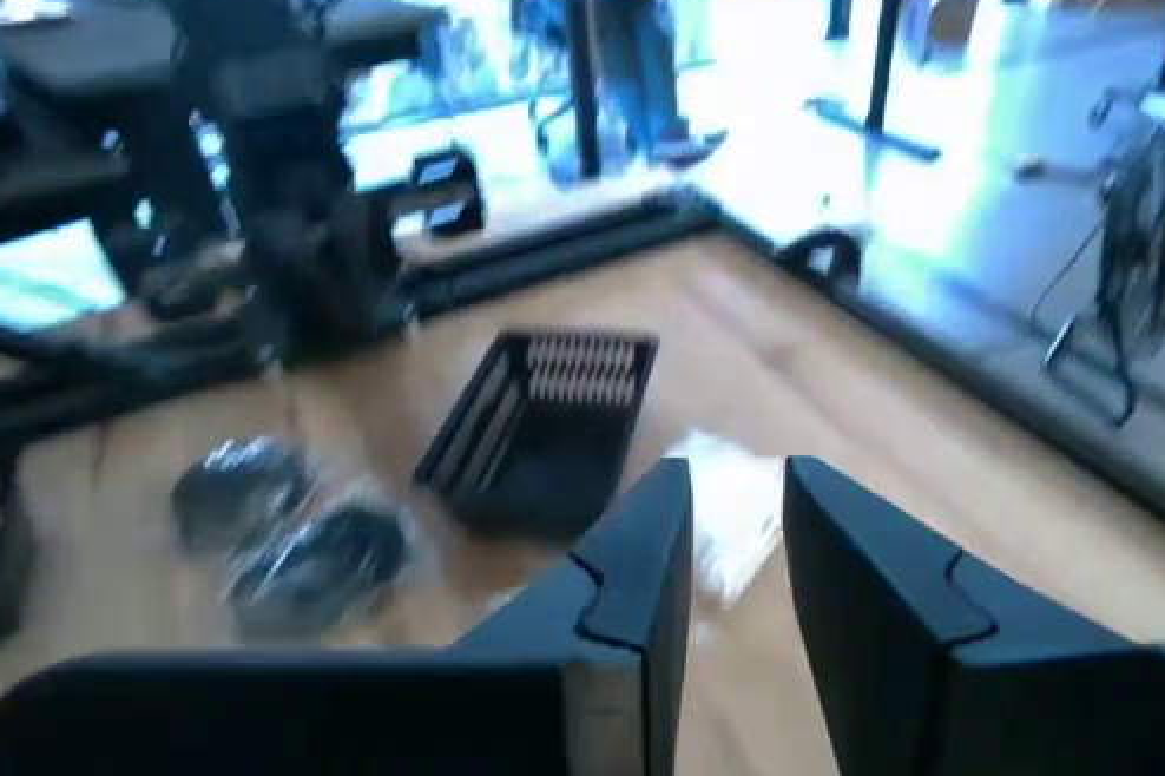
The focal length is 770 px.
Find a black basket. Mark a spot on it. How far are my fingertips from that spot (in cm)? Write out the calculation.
Where the fingertips would meet: at (750, 482), depth ≈ 10.9 cm
Black basket: at (522, 465), depth ≈ 49.5 cm
Ahead = object depth - fingertip depth = 49.5 - 10.9 = 38.6 cm
Right of the fingertips ≈ -11.0 cm
Down from the fingertips ≈ 5.5 cm
Straight-line distance = sqrt(ahead^2 + right^2 + down^2) = sqrt(38.6^2 + (-11.0)^2 + 5.5^2) = 40.5 cm
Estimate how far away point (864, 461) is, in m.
0.49
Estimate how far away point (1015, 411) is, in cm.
51.4
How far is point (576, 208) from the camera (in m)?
0.78
